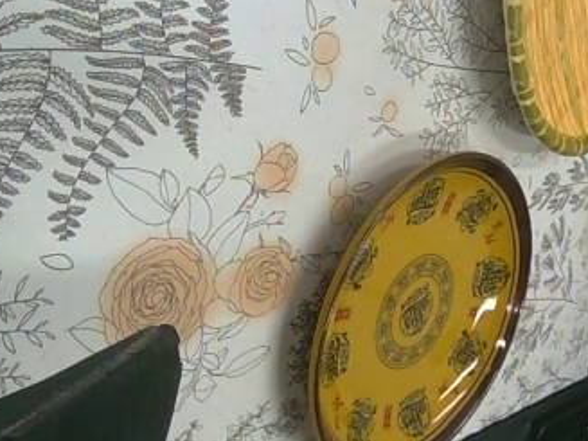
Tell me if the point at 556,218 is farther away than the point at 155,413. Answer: Yes
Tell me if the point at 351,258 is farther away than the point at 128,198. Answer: Yes
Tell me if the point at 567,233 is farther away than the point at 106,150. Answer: Yes
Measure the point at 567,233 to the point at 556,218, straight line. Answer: Approximately 2.2 centimetres
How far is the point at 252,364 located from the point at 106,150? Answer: Approximately 9.9 centimetres
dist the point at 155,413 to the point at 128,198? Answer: Approximately 8.3 centimetres
